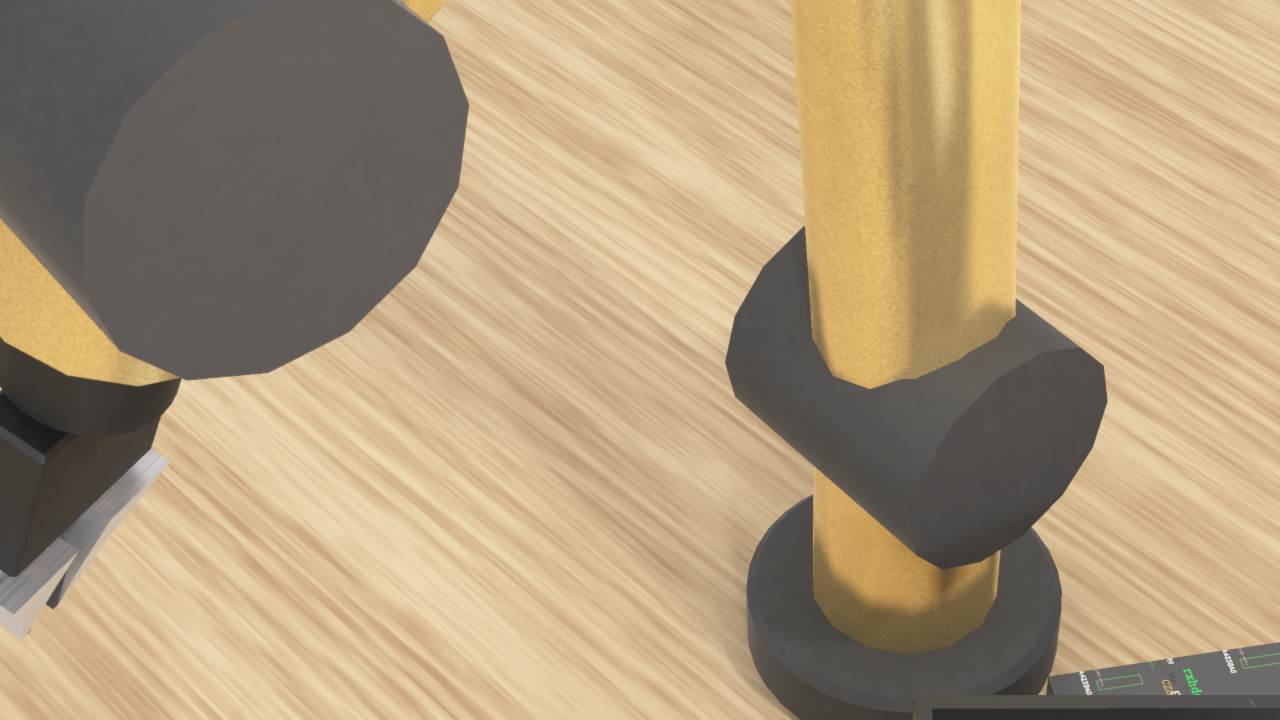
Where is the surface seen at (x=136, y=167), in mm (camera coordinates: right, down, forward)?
(-111, -42, 563)

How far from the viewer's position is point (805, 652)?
108.7cm

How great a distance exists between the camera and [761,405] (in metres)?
1.04

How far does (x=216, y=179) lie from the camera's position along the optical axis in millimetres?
579

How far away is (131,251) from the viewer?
57.5cm

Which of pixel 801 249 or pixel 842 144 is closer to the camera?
pixel 842 144

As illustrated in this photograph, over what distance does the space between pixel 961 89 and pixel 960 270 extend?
8.6 centimetres

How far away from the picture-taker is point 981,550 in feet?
3.35

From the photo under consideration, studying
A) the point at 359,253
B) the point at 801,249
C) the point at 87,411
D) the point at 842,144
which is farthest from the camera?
the point at 801,249

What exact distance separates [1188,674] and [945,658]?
10.5 centimetres

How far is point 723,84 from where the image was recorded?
1.43m

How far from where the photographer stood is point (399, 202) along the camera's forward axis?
0.62 m

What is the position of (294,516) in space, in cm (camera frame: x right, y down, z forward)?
(-16.3, 7.4, 120.3)

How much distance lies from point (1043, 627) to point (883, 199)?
0.877 ft

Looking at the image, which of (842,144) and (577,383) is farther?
(577,383)

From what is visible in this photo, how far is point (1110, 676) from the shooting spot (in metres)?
1.03

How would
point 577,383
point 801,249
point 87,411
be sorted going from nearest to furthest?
1. point 87,411
2. point 801,249
3. point 577,383

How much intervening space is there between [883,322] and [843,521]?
125 mm

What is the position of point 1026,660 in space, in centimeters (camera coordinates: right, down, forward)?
(16.3, 12.7, 108.1)

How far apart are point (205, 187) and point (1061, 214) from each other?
2.708 ft

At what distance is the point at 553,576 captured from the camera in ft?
3.84

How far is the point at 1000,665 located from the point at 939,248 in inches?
9.22

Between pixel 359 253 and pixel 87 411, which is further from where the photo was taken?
pixel 87 411
